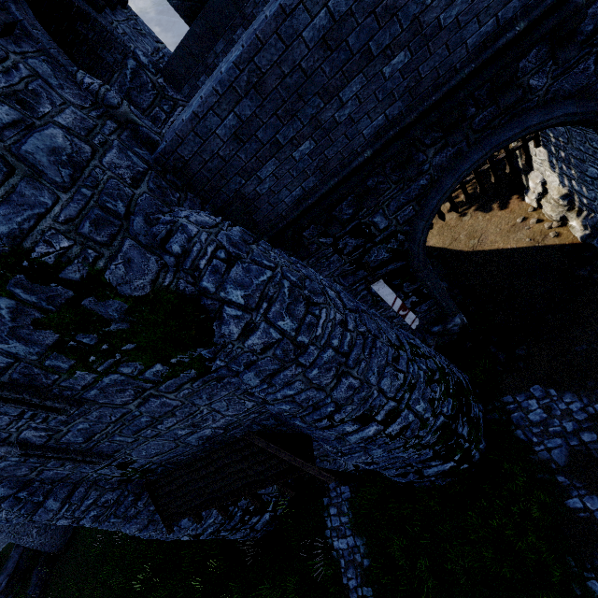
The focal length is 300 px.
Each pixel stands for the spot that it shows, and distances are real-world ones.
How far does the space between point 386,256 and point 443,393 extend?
12.6ft

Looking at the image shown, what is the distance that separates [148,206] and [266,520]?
12.7 m

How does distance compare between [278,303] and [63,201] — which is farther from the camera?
[278,303]

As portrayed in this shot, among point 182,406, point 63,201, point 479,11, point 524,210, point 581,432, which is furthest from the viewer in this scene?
point 524,210

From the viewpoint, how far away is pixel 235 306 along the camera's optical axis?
4402 millimetres

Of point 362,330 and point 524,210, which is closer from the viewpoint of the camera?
point 362,330

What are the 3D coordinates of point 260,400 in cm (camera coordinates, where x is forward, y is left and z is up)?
(620, 80, -210)

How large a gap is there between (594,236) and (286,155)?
10.8 metres

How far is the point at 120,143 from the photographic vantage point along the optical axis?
4.68 meters

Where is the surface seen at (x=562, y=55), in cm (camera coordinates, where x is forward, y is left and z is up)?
(516, -454, 420)

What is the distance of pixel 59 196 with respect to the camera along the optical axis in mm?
3295

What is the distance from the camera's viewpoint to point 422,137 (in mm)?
6016

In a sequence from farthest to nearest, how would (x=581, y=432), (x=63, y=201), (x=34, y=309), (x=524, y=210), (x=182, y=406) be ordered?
(x=524, y=210)
(x=581, y=432)
(x=182, y=406)
(x=34, y=309)
(x=63, y=201)

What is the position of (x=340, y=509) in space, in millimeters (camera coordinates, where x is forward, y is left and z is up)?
(11008, -1531, -7757)

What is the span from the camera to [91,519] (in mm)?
8812

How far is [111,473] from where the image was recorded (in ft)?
26.8

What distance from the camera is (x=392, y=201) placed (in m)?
6.98

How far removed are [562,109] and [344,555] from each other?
13710 mm

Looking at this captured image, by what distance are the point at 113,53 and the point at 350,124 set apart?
5894mm

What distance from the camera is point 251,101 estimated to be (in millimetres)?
4750

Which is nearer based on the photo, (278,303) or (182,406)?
(278,303)

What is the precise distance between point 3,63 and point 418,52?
5.62m

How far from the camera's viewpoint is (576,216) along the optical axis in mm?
10133
